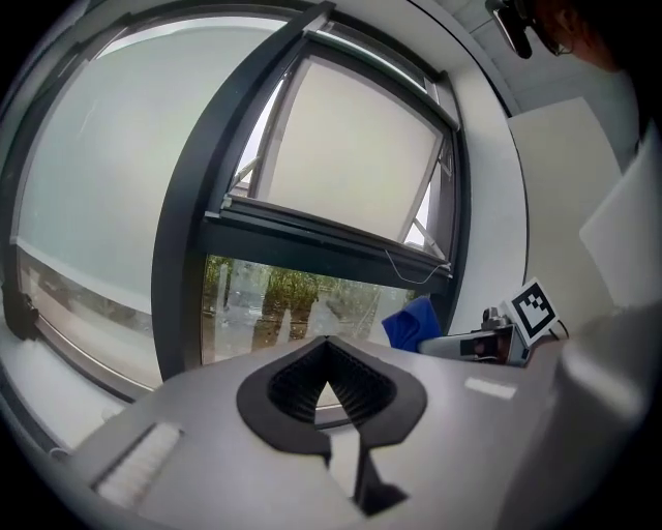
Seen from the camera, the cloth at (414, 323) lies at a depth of 18.0 cm.
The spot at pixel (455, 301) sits 54.8 cm from the camera.
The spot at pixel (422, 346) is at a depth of 18.1 cm.
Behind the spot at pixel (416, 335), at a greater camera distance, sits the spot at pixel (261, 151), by 32.3 cm.
